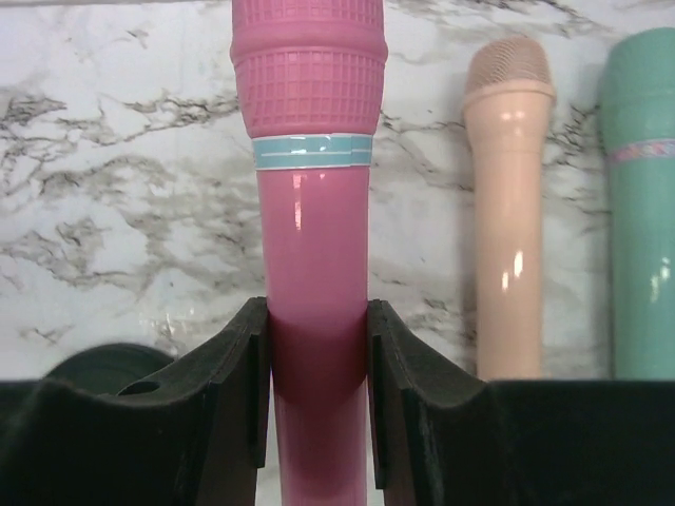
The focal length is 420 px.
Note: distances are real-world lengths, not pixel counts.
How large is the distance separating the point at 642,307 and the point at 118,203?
1.008 feet

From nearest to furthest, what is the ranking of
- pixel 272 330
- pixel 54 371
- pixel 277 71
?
1. pixel 277 71
2. pixel 272 330
3. pixel 54 371

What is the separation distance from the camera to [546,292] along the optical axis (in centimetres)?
24.2

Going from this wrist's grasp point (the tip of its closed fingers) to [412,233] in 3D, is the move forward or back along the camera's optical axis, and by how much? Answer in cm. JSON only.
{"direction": "forward", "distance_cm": 10.0}

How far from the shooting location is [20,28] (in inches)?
10.90

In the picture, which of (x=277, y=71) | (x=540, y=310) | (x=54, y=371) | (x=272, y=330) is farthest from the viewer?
(x=54, y=371)

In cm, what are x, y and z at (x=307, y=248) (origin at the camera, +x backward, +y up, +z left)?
(-11.4, 0.2, 0.9)

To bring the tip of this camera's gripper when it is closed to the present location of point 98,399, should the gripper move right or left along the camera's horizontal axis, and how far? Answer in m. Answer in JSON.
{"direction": "left", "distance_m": 0.018}

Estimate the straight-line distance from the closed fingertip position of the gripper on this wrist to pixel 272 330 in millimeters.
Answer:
27

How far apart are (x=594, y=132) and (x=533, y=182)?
0.253 feet

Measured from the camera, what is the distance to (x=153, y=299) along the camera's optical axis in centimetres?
25.2

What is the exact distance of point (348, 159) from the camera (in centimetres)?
11.1

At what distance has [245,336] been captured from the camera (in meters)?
0.105

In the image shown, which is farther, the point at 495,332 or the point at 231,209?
the point at 231,209

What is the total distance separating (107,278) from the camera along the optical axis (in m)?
0.255

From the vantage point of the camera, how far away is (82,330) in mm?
252

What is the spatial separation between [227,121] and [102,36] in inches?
4.21

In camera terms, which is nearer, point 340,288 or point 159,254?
point 340,288

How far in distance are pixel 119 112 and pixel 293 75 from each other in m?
0.217

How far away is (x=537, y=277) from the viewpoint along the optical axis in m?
0.214

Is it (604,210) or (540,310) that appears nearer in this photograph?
(540,310)

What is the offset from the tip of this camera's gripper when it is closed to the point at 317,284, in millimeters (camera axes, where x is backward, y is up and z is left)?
(33, 12, 0)

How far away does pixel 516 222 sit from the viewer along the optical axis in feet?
0.698

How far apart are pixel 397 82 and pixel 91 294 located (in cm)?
23.2

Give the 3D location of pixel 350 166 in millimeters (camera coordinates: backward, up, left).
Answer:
(-112, 24, -3)

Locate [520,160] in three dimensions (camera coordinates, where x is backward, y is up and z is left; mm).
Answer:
(-212, 49, -93)

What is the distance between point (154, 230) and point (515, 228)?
0.691ft
